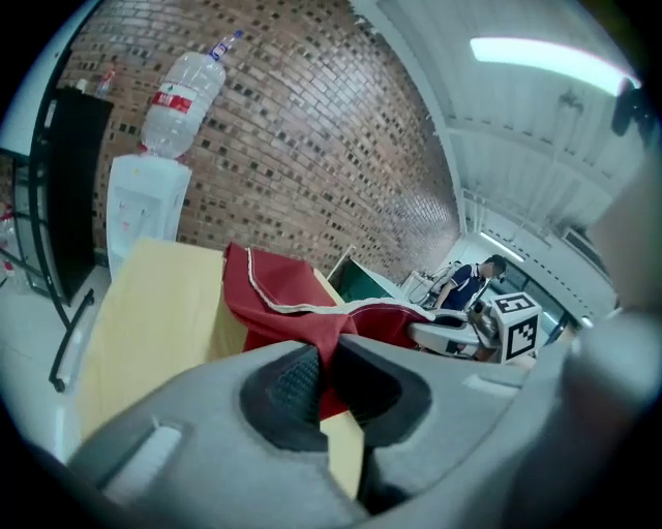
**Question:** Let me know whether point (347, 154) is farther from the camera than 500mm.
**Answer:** Yes

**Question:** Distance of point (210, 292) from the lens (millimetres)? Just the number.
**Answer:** 274

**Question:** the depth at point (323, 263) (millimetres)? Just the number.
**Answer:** 1630

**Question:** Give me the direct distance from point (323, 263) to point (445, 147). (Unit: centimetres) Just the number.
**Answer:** 224.0

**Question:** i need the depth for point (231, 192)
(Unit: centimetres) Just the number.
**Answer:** 84.9

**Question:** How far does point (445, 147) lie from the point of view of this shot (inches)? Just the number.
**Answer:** 60.3

